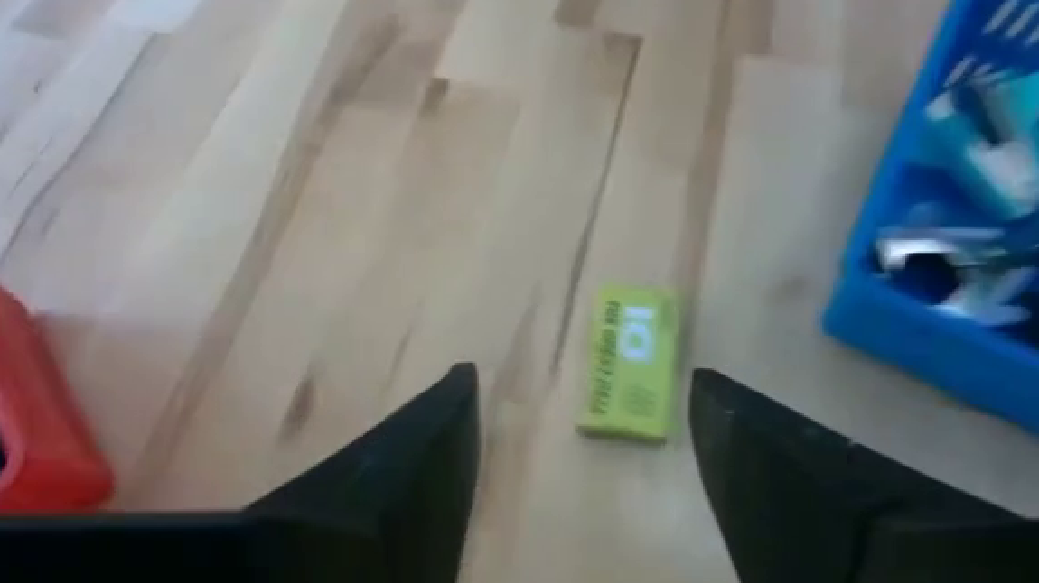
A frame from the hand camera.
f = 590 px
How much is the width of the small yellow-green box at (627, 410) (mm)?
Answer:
30 millimeters
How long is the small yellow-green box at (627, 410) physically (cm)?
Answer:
5.5 centimeters
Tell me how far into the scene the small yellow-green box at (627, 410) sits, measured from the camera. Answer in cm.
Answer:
20.0 centimeters
